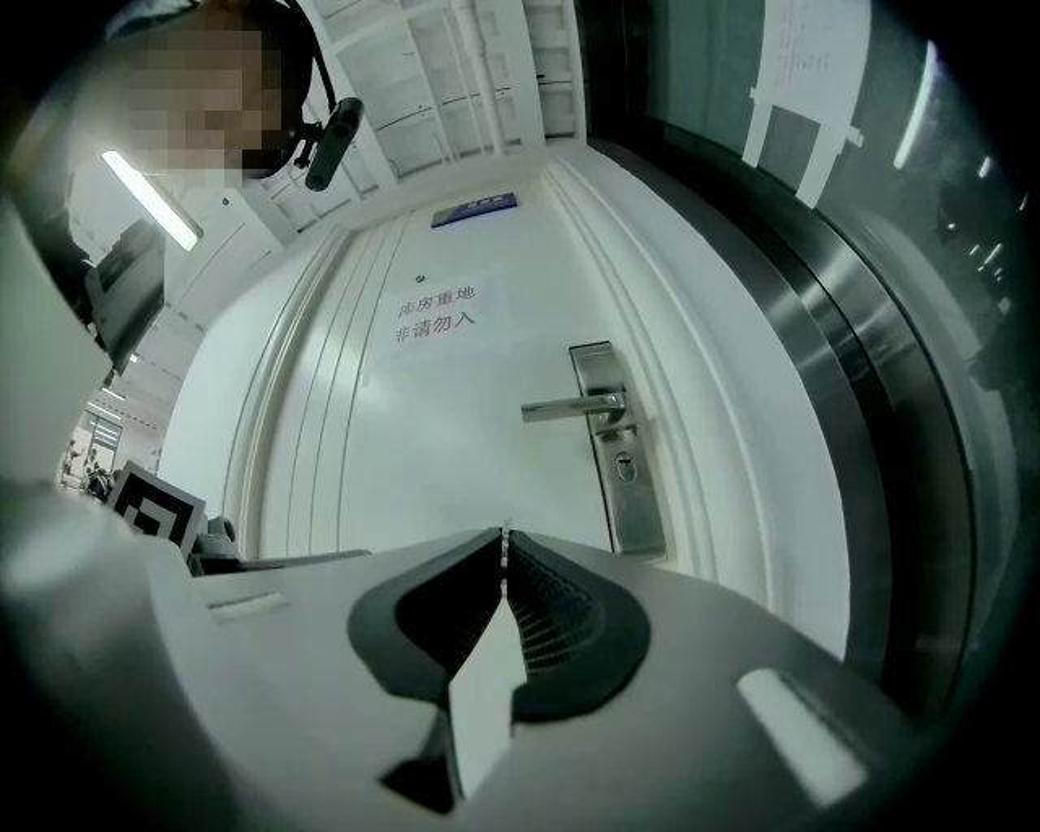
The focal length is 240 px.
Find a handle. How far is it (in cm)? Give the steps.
Position in the image: (574, 408)
Edge pixels: (522, 409), (626, 404)
Size in pixels = √((626 − 522)² + (409 − 404)²) = 104 px
Real size ≈ 12.9 cm
Distance from the camera = focal length × real size / size in pixels = 240 × 12.9 / 104 = 29.8 cm
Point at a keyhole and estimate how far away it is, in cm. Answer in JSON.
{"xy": [626, 473], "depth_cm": 30.5}
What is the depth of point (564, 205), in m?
0.558
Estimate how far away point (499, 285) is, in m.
0.500
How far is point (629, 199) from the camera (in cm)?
52.6
